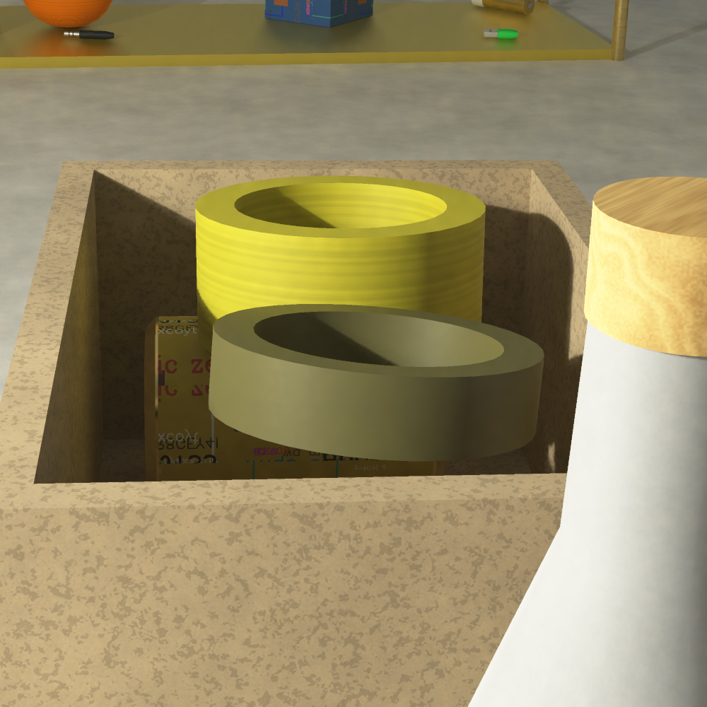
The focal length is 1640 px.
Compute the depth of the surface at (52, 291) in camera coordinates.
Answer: 20 inches
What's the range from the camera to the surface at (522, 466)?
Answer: 27 inches
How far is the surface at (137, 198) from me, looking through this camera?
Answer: 26 inches
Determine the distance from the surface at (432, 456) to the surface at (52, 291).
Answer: 5 inches
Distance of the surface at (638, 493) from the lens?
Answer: 9 inches
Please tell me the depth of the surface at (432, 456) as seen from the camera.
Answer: 18 inches
